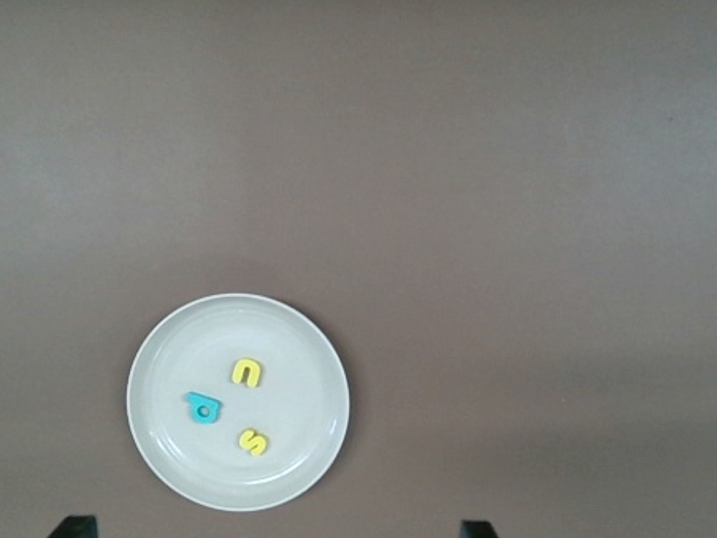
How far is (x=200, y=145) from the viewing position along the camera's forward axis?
1.803 ft

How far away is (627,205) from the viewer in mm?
562

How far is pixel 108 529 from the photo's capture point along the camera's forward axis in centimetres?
56.1

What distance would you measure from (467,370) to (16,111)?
471 mm

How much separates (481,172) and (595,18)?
16.3 centimetres

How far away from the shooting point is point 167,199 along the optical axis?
1.806 ft

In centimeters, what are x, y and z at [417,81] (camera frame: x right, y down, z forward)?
(5.1, -16.3, 55.3)

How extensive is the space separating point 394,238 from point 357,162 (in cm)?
7.5

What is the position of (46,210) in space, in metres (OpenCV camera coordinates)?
(-0.284, -0.054, 0.548)

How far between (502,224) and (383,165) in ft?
0.389

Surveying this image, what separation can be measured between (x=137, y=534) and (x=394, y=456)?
0.848 ft

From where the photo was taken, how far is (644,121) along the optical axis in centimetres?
56.0

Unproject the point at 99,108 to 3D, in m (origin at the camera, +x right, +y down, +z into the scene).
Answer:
(-0.232, -0.143, 0.546)

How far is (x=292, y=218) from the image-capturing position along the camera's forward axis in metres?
0.554

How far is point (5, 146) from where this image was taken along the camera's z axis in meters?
0.544

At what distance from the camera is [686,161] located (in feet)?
1.844

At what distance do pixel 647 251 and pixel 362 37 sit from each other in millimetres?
317

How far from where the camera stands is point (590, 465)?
570 mm
